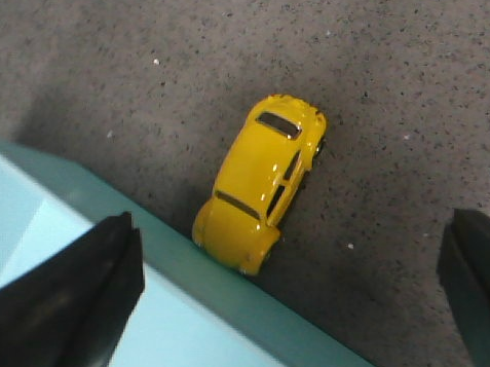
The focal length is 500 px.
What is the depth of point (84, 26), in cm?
36.6
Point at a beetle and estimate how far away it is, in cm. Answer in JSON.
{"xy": [262, 178], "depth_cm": 27.4}
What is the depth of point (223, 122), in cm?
32.7
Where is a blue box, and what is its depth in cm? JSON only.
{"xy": [185, 341], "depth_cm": 30.4}
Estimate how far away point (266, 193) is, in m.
0.27
